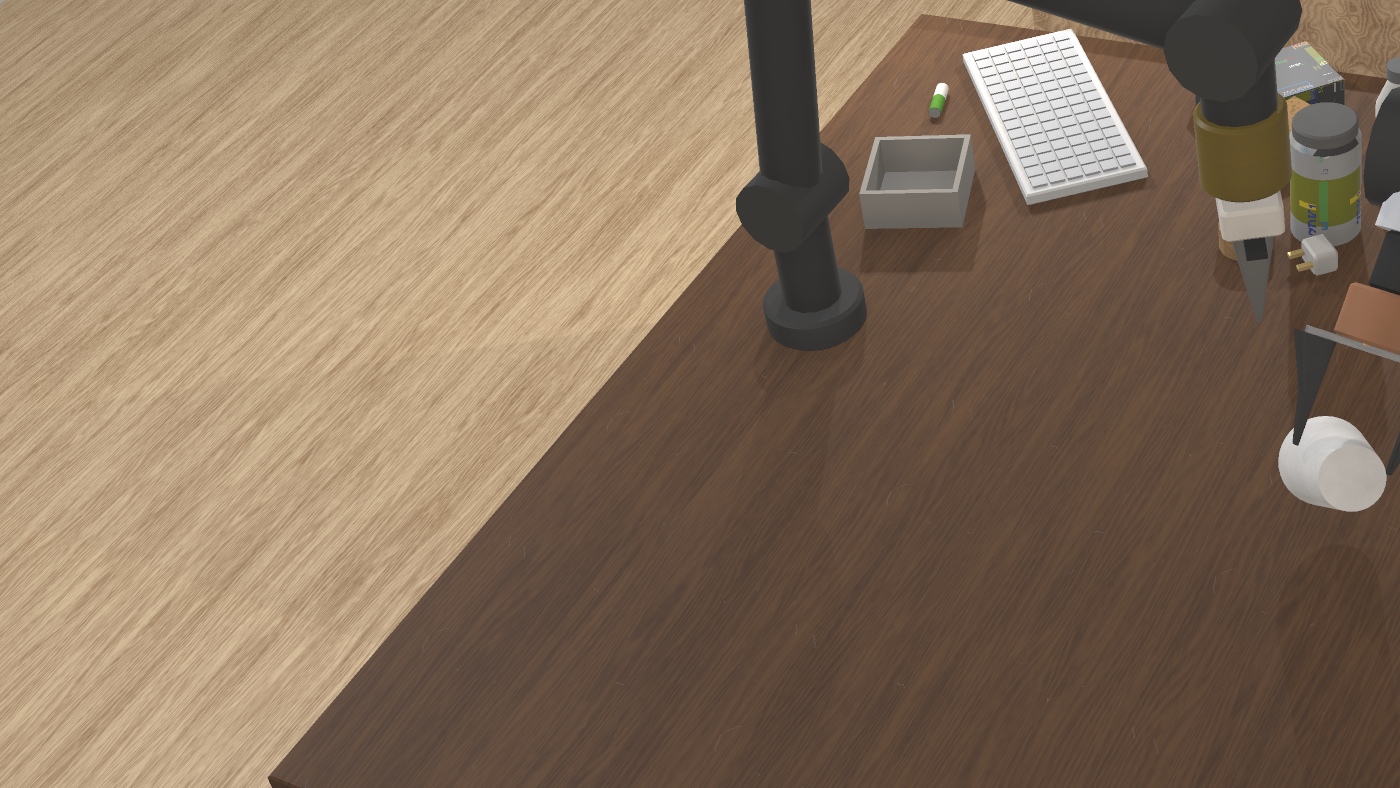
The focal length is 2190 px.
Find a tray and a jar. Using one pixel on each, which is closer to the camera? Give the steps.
Tray: at (917, 182), depth ≈ 237.1 cm
Jar: at (1326, 173), depth ≈ 209.8 cm
Depths: 209.8 < 237.1
Closer: jar
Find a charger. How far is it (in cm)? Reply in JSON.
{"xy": [1316, 255], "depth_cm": 211.7}
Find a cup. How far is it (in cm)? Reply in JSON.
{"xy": [1332, 466], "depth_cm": 177.0}
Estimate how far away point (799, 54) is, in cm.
198.1
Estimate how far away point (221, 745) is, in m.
2.82
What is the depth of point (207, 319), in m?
3.55
